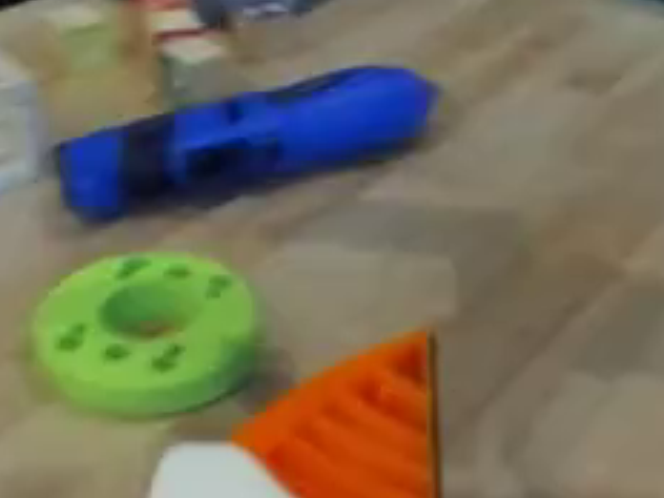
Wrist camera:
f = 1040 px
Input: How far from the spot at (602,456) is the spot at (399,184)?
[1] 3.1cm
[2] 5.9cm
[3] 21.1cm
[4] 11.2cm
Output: 3
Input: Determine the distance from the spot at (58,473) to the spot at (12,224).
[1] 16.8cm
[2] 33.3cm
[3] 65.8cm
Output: 1
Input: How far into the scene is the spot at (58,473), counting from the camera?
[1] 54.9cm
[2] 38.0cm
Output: 2
